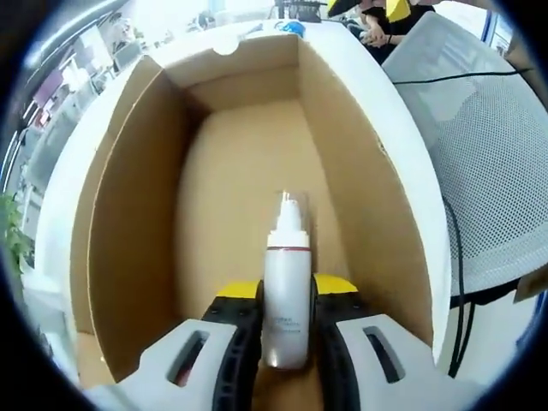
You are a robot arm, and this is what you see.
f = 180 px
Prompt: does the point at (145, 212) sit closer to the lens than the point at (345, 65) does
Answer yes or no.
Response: yes

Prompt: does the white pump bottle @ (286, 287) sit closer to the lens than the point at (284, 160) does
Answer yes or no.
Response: yes

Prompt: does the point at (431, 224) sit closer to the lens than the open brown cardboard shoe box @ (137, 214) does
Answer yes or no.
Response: no

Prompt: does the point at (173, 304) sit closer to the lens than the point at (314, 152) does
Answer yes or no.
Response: yes

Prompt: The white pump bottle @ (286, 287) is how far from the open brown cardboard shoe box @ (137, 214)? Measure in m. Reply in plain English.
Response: The distance separating the open brown cardboard shoe box @ (137, 214) and the white pump bottle @ (286, 287) is roughly 0.115 meters.

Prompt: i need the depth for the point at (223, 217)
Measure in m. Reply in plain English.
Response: The point at (223, 217) has a depth from the camera of 0.154 meters.

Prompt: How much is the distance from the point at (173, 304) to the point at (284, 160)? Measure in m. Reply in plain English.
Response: Between the point at (173, 304) and the point at (284, 160), the distance is 0.170 meters.

